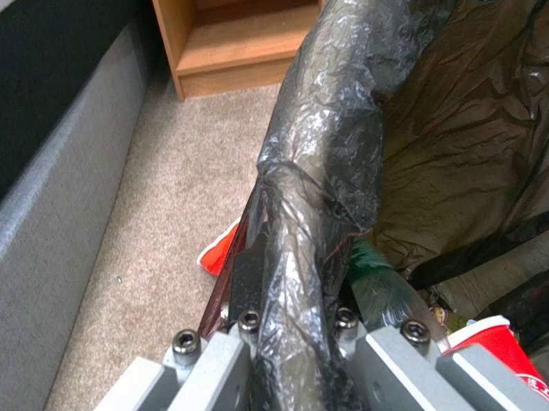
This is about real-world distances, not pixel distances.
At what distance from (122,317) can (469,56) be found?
1.799 feet

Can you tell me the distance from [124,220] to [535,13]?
664 mm

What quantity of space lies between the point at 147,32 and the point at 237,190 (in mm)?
454

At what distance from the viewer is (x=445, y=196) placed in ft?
0.877

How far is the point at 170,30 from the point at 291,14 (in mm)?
330

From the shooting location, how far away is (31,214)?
45.2 centimetres

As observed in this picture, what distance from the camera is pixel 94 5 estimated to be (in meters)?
0.597

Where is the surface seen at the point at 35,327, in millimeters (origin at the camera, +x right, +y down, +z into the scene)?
(-348, 133, 462)

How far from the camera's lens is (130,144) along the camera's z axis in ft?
2.655

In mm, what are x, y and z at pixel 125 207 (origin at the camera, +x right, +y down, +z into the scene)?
(-313, 3, 692)

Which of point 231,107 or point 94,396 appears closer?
point 94,396

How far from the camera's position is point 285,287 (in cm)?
10.4

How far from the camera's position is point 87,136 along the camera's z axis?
58.3 centimetres

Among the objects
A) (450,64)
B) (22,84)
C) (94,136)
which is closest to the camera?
(450,64)

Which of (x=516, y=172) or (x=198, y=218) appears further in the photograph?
(x=198, y=218)

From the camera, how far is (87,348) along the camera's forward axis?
0.527 meters

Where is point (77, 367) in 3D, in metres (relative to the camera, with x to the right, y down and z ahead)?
(-0.313, 0.194, 0.510)

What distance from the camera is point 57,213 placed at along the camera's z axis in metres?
0.504

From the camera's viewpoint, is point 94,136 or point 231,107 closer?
point 94,136

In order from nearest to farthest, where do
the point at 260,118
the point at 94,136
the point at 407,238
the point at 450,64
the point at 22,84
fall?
the point at 450,64, the point at 407,238, the point at 22,84, the point at 94,136, the point at 260,118

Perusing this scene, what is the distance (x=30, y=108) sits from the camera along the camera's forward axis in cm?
47.4

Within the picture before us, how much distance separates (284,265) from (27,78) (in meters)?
0.538

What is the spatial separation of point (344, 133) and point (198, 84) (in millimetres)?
820
